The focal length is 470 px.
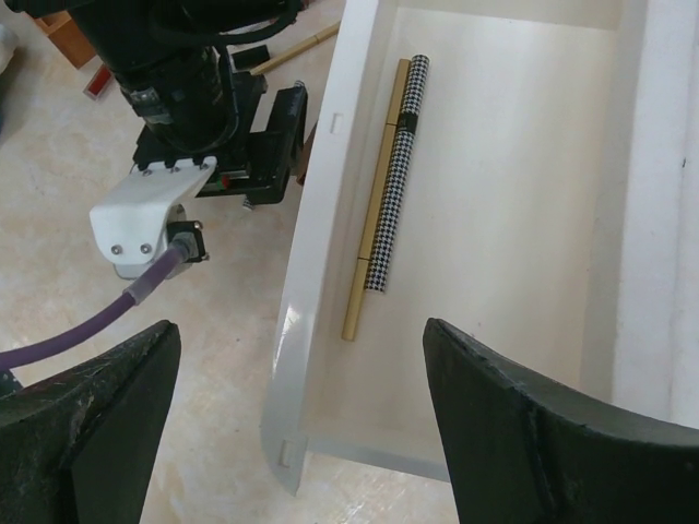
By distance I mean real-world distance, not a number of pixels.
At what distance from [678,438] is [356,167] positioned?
0.496 feet

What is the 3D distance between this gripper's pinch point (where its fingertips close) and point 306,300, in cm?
2.2

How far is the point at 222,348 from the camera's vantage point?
15.16 inches

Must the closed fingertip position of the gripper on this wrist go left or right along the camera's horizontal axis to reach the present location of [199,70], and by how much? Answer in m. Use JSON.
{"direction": "left", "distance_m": 0.066}

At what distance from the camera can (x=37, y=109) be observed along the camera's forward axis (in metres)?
0.428

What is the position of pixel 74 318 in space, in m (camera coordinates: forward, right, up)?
(0.387, -0.237, -0.048)

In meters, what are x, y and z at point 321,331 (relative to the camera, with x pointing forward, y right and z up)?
(0.175, -0.011, -0.026)

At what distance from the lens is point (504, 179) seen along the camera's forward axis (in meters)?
0.247

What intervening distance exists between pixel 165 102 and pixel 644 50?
0.218 metres

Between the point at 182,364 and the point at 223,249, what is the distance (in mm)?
102

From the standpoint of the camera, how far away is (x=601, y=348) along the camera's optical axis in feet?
0.494

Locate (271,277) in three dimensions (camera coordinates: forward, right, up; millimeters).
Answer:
(399, -67, -14)

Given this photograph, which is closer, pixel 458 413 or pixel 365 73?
pixel 458 413

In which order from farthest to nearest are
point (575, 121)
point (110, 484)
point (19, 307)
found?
point (19, 307), point (575, 121), point (110, 484)

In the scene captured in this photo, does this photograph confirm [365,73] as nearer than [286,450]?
No

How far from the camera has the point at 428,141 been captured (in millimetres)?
251

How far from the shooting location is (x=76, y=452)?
0.257ft

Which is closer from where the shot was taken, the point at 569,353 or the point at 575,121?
the point at 569,353

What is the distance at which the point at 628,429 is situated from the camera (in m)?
0.071

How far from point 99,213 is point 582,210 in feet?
0.824

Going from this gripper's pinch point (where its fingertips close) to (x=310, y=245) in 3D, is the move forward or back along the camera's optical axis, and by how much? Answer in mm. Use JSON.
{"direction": "forward", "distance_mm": 25}

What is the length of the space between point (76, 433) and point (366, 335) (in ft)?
0.523

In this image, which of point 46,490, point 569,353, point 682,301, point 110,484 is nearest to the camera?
point 46,490

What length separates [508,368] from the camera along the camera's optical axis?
10.6 cm

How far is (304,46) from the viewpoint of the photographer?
1.455ft

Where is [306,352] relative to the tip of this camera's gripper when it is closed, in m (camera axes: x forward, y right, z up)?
(0.016, 0.000, -0.010)
